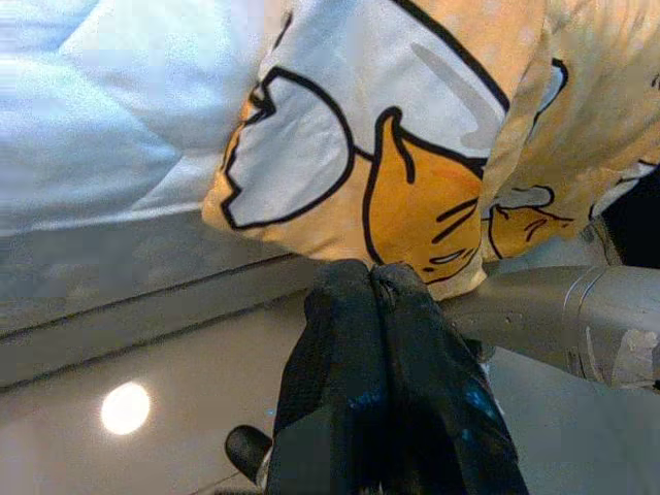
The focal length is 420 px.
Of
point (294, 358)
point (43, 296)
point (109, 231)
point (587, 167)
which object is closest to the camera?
point (294, 358)

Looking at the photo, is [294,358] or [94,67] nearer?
[294,358]

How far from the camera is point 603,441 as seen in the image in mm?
875

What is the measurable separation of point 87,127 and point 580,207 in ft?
2.193

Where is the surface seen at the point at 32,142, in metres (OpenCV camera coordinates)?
(-0.172, -0.060, 0.237)

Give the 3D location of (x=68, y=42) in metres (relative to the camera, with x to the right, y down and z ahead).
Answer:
(-0.147, -0.114, 0.230)

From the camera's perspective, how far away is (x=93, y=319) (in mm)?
477

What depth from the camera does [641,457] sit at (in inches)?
35.04

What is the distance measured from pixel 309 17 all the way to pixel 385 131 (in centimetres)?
8.4

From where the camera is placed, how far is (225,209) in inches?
12.16

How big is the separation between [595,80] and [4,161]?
1.619 ft

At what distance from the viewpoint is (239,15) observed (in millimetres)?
261

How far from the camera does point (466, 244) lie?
1.142 feet

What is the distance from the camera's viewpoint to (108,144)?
0.258 metres

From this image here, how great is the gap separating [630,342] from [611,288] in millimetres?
52

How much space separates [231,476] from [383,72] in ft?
2.188

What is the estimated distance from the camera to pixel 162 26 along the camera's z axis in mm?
246

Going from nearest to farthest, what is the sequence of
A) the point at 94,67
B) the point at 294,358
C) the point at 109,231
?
1. the point at 294,358
2. the point at 94,67
3. the point at 109,231

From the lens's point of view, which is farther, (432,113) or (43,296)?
(43,296)

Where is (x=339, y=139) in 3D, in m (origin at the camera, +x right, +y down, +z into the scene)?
(0.004, -0.076, 0.292)

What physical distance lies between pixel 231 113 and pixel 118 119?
69 mm

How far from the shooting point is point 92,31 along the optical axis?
0.767 ft
